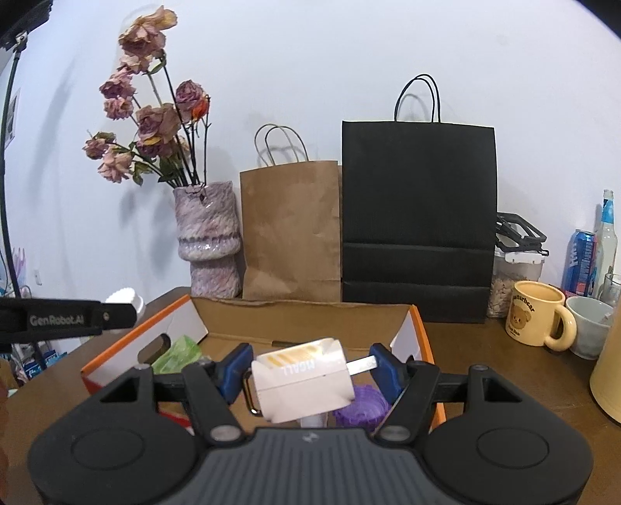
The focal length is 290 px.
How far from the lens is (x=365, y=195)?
1.412 feet

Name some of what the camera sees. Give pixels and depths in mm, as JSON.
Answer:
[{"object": "white carton", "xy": [303, 379], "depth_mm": 111}, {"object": "mug", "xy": [538, 313], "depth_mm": 324}, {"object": "purple cap", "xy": [361, 408], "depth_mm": 239}]

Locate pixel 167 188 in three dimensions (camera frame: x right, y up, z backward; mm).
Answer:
(-365, 234, -637)

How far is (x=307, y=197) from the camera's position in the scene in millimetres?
499

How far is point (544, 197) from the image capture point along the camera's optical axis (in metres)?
0.432

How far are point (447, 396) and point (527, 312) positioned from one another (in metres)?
0.369

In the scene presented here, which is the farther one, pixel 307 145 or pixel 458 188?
pixel 307 145

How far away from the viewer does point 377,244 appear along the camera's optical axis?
446 millimetres

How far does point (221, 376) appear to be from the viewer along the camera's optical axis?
9.7cm

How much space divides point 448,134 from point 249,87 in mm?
418

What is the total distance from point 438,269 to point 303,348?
1.224 feet

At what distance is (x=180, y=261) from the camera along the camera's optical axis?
2.273ft

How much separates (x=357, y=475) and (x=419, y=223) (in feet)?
1.398

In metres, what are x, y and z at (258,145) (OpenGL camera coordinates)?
(-0.113, 0.282, -0.550)

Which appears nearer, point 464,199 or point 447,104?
point 464,199

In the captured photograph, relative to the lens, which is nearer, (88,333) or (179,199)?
(88,333)

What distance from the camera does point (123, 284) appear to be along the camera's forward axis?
786 mm

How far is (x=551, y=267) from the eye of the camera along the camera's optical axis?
1.541 feet
